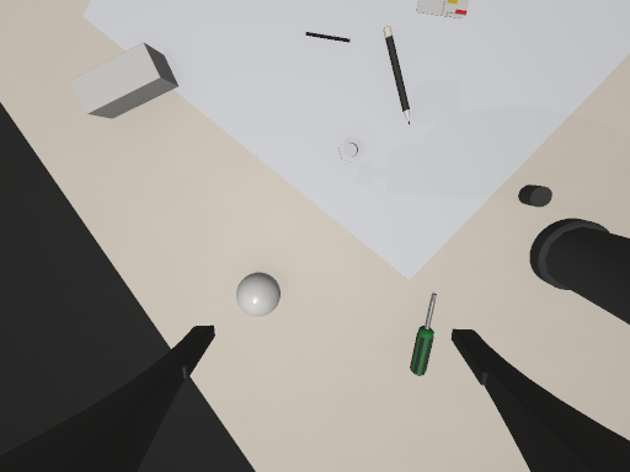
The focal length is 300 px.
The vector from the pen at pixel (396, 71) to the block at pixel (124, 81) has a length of 30 cm.
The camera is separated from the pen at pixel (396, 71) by 34 cm.
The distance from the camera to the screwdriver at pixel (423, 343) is 41 cm.
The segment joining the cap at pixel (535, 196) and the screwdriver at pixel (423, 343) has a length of 23 cm.
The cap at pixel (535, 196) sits 35 cm from the camera.
